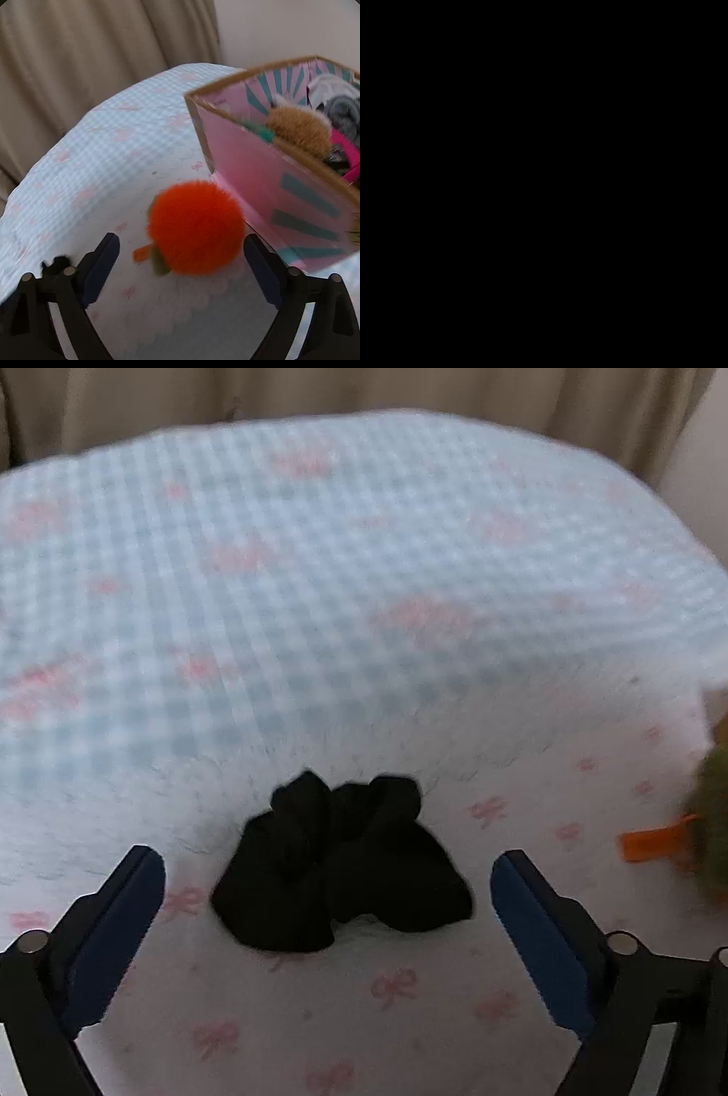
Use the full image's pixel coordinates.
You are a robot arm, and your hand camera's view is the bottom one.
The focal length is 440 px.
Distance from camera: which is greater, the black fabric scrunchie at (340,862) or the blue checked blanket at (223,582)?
blue checked blanket
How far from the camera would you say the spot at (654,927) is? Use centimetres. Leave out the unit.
14.7
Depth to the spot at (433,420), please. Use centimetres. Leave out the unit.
35.2
